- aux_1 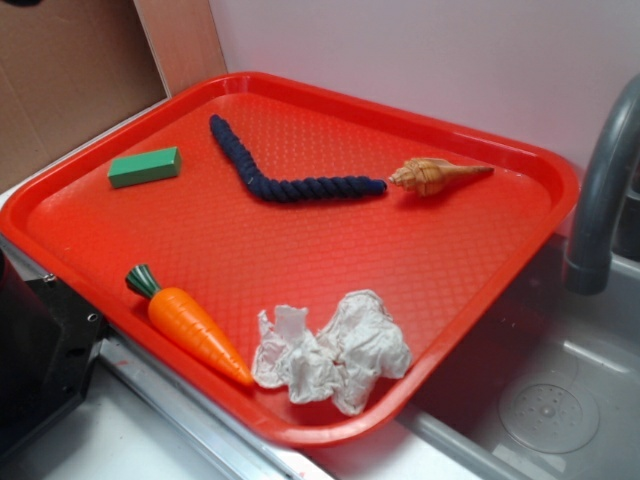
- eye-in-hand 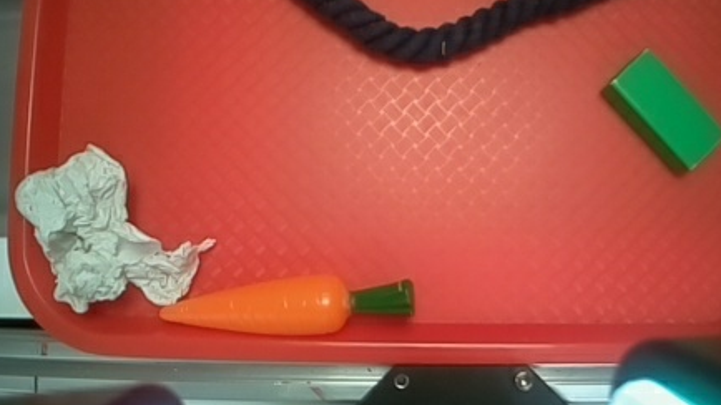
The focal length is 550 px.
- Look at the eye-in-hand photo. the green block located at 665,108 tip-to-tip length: 62 mm
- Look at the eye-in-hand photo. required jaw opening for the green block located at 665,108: 32 mm
